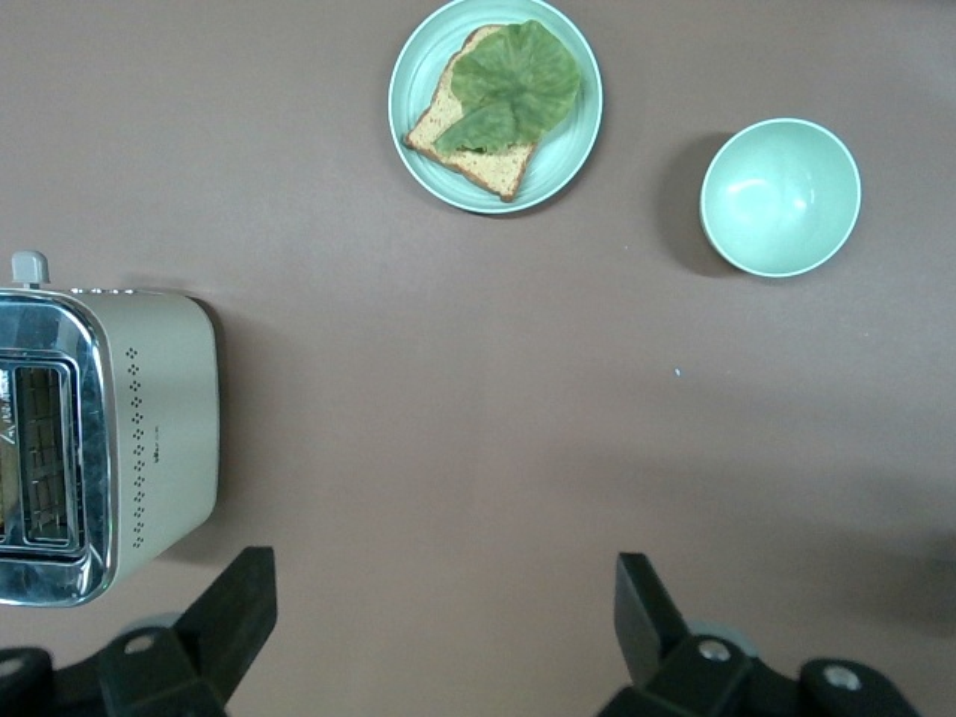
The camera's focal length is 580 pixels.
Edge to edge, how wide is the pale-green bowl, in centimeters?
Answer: 13.3 centimeters
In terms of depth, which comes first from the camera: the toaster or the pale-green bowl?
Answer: The toaster
